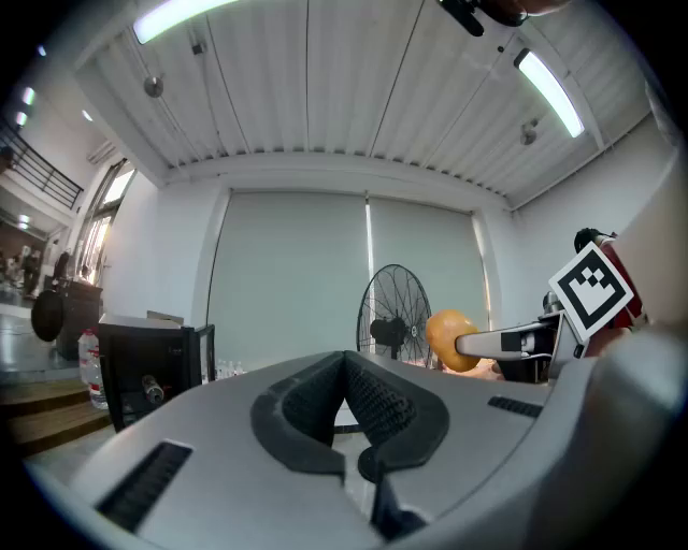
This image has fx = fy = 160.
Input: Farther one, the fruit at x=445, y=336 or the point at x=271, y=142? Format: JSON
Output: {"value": "point at x=271, y=142"}
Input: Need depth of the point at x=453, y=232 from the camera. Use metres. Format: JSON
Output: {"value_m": 2.174}
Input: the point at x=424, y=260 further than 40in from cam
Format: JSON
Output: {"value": true}
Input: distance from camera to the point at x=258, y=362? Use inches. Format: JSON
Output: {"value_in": 59.5}
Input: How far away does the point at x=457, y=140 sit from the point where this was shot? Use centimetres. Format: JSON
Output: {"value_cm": 147.0}
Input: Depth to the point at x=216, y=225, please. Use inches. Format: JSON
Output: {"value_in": 65.6}
